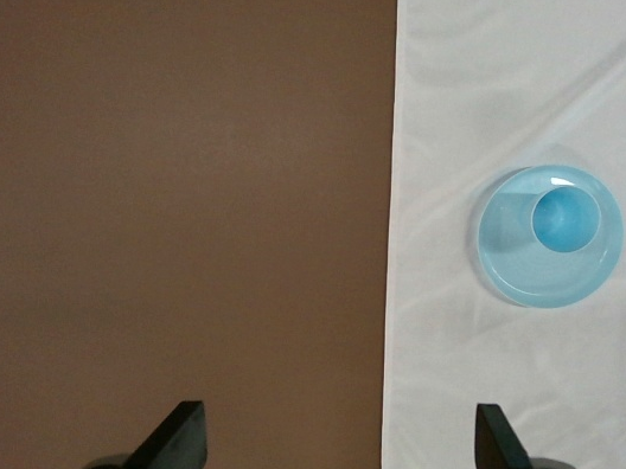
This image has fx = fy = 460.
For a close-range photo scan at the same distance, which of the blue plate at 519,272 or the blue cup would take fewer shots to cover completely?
The blue cup
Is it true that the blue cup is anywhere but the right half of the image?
No
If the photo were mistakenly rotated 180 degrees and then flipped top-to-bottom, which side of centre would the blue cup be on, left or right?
Left
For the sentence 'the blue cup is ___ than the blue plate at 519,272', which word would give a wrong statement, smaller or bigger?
Bigger
